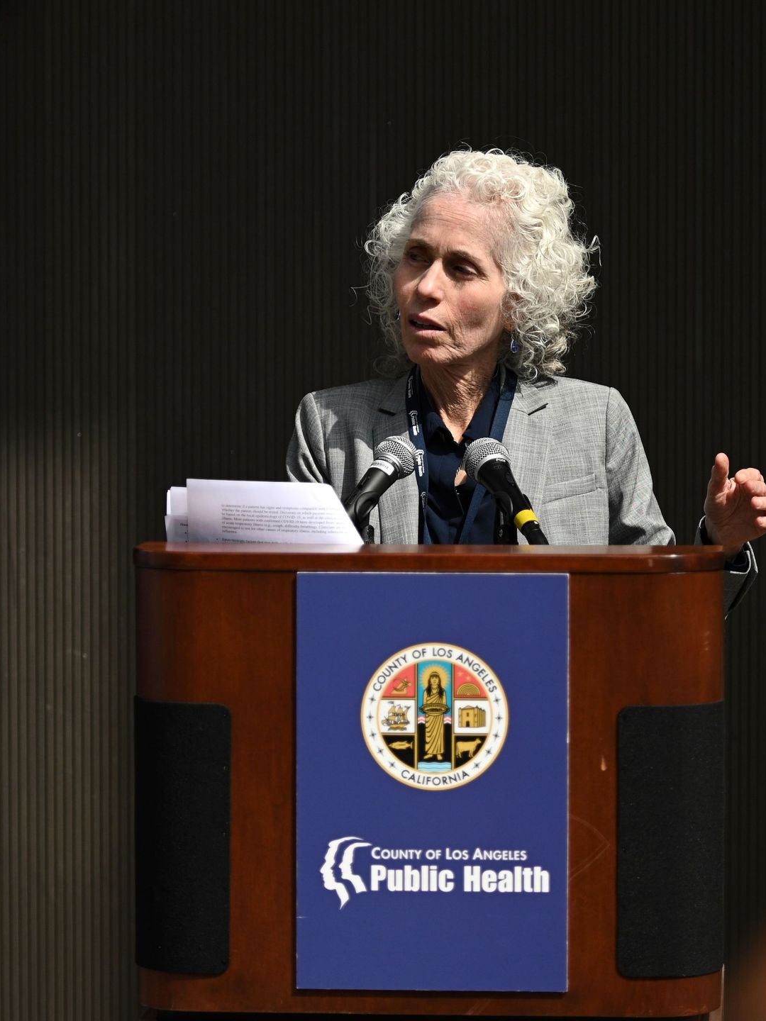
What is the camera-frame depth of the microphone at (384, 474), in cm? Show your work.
Edge pixels: (409, 440), (349, 515)
Physical span across the view ≈ 10.5 cm
Span in the image = √((409 − 349)² + (515 − 440)²) = 96 px
Focal length ≈ 9850 px
Depth = focal length × physical span / span in the image = 9850 × 10.5 / 96 = 1077.3 cm
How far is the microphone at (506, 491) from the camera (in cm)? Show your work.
Edge pixels: (480, 438), (531, 544)
Physical span across the view ≈ 12.9 cm
Span in the image = √((531 − 480)² + (544 − 438)²) = 118 px
Depth = focal length × physical span / span in the image = 9850 × 12.9 / 118 = 1076.8 cm
